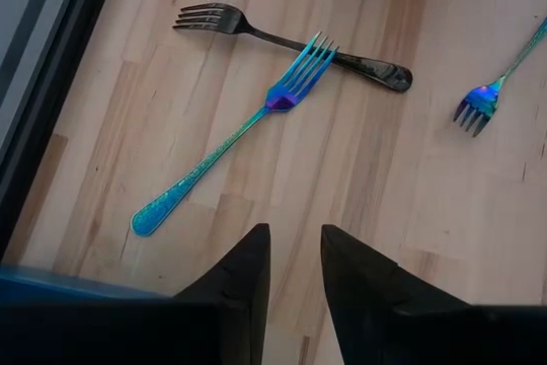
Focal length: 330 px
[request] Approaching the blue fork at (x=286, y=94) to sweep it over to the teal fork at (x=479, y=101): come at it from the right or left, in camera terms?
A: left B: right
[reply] A
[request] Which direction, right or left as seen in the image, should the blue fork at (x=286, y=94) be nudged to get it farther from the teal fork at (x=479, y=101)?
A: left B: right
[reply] A
